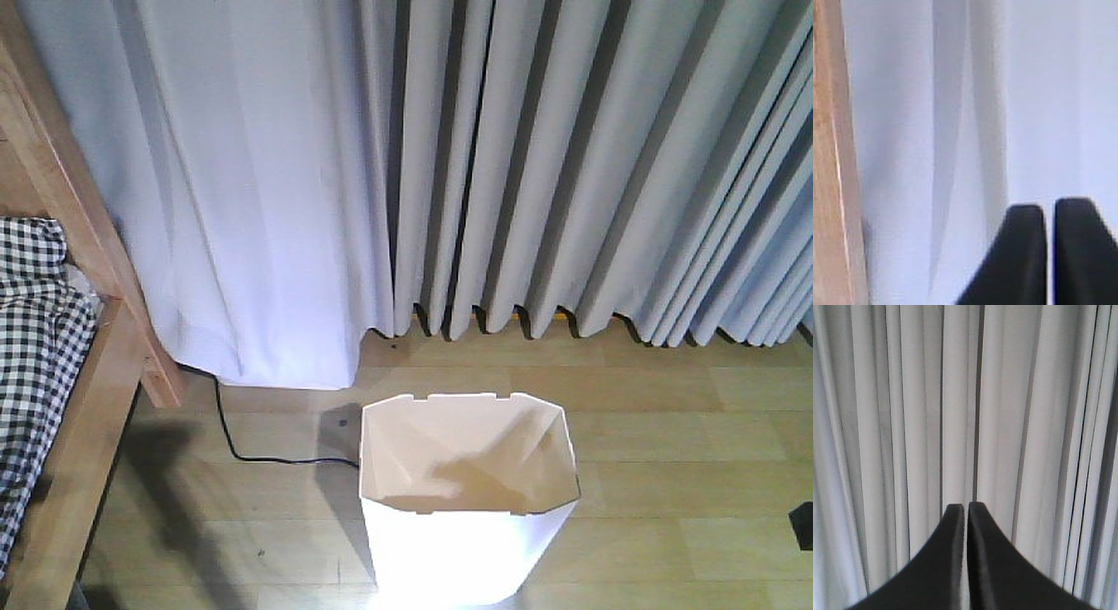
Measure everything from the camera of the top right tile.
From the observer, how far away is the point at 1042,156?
835 mm

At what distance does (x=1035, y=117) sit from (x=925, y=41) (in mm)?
155

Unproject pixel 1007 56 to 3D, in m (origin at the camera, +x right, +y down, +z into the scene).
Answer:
(0.044, -0.100, 0.767)

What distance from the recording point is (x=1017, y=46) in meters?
0.772

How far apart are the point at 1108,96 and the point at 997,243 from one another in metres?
0.751

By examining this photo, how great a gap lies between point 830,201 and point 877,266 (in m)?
0.154

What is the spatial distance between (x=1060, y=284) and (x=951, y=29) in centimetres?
75.1

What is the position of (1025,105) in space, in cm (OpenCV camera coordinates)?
(6.5, -5.0, 80.0)

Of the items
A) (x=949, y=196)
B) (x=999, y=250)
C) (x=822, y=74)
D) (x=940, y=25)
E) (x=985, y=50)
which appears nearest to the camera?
(x=999, y=250)

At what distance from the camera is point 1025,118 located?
80.5 centimetres

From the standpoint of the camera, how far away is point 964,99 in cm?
85.1

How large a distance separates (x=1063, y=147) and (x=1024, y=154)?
0.057m

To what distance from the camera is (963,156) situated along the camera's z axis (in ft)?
2.873

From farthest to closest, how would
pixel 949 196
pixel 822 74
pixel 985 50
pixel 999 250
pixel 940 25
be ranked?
pixel 949 196
pixel 940 25
pixel 985 50
pixel 822 74
pixel 999 250

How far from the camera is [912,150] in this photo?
88.8 centimetres

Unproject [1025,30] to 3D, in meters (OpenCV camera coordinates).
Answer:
(0.063, -0.128, 0.772)

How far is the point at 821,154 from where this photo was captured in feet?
2.518

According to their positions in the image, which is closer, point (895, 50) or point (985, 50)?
point (985, 50)

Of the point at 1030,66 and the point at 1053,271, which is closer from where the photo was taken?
the point at 1053,271

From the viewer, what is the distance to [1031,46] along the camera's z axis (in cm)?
78.4

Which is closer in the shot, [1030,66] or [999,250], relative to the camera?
[999,250]

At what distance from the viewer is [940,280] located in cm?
92.9

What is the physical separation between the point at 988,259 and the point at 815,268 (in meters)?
0.754
